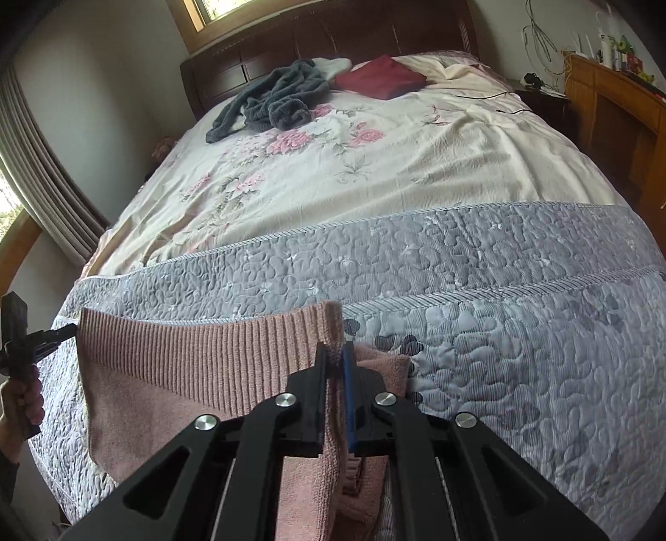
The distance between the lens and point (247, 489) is 0.038 m.
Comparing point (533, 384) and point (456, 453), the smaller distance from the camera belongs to point (456, 453).
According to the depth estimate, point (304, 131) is 0.723 m from the camera.
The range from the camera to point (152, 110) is 1.392 m.
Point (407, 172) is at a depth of 0.435 m.
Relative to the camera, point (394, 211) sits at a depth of 0.383 m.
